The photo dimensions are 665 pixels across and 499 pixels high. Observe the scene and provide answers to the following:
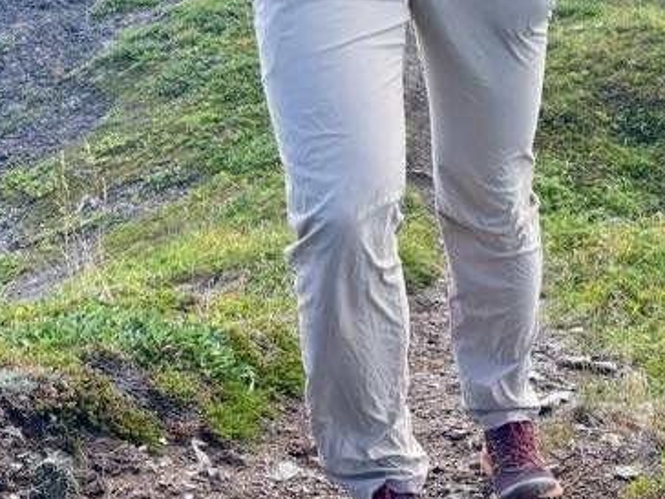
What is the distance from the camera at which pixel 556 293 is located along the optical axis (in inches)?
345

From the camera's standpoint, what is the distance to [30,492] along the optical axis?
4.79 meters

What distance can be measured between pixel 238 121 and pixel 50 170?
2.80 m

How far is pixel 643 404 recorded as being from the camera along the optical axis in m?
5.70

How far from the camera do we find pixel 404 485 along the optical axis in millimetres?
3876

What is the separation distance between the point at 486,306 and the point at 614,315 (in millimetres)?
3971

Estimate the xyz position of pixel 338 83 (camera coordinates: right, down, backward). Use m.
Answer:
(0.02, -0.50, -3.48)

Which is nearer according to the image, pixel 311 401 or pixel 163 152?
pixel 311 401

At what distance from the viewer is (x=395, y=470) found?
384 cm

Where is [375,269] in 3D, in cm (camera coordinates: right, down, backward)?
(13, 6, -358)

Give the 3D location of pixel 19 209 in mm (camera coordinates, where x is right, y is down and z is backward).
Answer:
(-4010, -545, -15488)

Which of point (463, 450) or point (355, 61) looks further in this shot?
point (463, 450)

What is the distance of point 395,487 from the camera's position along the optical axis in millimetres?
3881

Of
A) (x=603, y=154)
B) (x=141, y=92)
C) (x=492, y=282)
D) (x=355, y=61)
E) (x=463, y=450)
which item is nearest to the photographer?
(x=355, y=61)

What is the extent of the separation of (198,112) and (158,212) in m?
3.27

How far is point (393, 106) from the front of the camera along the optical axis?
362 centimetres

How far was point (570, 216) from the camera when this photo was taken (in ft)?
36.5

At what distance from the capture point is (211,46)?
751 inches

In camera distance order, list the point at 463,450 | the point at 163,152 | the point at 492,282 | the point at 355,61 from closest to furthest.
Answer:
the point at 355,61
the point at 492,282
the point at 463,450
the point at 163,152

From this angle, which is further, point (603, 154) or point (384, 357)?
point (603, 154)

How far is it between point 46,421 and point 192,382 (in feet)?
3.24

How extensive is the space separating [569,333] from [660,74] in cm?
742

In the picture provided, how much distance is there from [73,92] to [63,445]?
15.0 m
